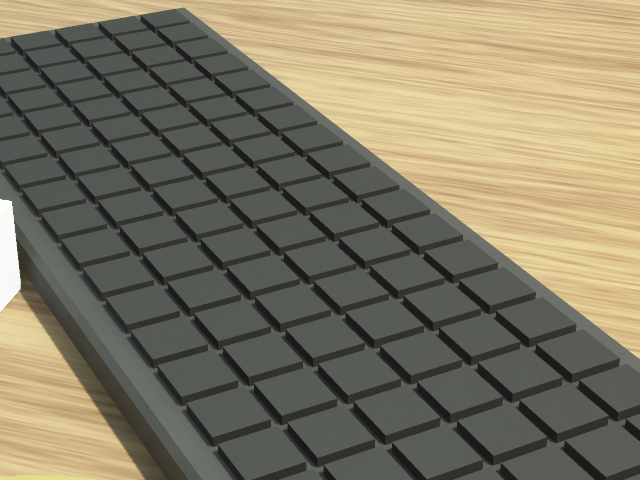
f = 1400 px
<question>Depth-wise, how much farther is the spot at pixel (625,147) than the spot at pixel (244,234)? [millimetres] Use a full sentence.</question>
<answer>The additional distance from the camera to the spot at pixel (625,147), beyond the spot at pixel (244,234), is 96 mm.</answer>
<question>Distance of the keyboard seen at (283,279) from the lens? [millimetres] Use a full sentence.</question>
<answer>From the viewpoint of this photo, the keyboard seen at (283,279) is 409 mm away.</answer>
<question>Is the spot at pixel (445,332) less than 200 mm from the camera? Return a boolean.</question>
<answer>False</answer>
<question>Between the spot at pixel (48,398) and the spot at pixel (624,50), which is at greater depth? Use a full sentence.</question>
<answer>Of the spot at pixel (48,398) and the spot at pixel (624,50), the more distant from the viewpoint is the spot at pixel (624,50).</answer>
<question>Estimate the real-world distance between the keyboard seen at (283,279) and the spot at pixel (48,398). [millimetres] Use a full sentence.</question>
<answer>The real-world distance between the keyboard seen at (283,279) and the spot at pixel (48,398) is approximately 75 mm.</answer>
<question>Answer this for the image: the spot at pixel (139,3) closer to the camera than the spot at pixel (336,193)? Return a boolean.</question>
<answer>False</answer>
